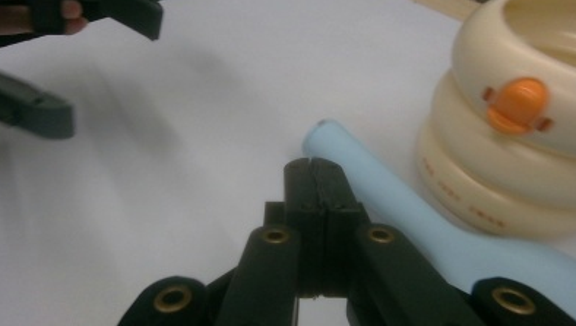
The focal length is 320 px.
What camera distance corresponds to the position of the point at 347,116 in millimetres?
254

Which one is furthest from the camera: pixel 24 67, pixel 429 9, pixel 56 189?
pixel 429 9

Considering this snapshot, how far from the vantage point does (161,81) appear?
285mm

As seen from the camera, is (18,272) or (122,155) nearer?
(18,272)

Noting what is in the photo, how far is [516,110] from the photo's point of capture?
0.411ft

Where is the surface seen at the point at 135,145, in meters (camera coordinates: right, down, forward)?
(-0.115, -0.013, 0.235)

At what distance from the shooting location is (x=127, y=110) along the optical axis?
0.852ft

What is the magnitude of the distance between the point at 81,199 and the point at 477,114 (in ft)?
0.78

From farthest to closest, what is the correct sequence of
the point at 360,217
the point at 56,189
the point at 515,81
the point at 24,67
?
1. the point at 24,67
2. the point at 56,189
3. the point at 515,81
4. the point at 360,217

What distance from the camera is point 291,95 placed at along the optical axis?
271 millimetres

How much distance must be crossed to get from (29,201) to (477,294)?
9.86 inches

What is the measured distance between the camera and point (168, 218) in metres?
0.20

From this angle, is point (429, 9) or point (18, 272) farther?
point (429, 9)

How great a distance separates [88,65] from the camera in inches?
11.87

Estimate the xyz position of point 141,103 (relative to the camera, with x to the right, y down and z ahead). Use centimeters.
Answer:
(-12.5, -5.1, 26.6)

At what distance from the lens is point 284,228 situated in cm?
7.3

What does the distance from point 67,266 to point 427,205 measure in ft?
0.67

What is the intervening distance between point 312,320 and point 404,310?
12.1 cm

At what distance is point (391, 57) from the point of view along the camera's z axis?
1.009 ft

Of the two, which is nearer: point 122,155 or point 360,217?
point 360,217

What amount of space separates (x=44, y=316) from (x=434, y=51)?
36.2cm

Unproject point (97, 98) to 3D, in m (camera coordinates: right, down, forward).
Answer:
(-0.165, -0.056, 0.270)

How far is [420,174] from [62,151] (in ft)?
0.84
